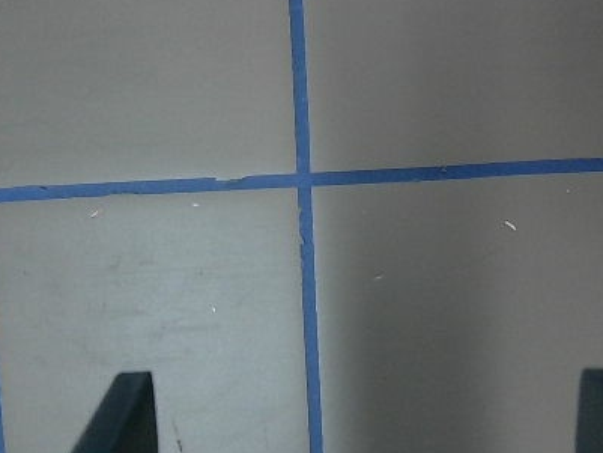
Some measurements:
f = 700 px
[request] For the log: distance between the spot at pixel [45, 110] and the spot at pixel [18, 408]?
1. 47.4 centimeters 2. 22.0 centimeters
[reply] 2
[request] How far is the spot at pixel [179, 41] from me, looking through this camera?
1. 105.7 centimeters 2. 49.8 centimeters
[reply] 2
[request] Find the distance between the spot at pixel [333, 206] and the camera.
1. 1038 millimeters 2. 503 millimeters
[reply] 2
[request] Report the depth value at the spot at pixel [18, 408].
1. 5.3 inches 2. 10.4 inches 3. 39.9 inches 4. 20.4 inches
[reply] 4
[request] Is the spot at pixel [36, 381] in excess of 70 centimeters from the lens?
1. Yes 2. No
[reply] 2
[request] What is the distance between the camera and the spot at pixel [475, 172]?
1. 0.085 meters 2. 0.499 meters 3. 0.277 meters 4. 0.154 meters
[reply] 2
